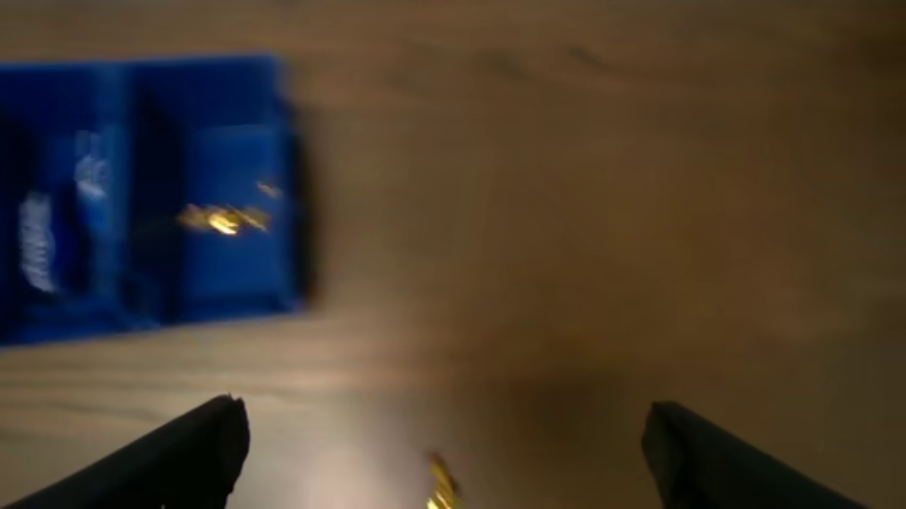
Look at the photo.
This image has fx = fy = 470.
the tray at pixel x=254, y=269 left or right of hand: left
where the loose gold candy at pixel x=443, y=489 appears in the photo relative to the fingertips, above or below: below
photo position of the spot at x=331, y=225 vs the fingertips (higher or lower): higher
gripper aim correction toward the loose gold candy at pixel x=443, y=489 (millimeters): left by 8, down by 221
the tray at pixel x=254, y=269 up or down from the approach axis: down
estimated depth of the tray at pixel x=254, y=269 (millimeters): 341
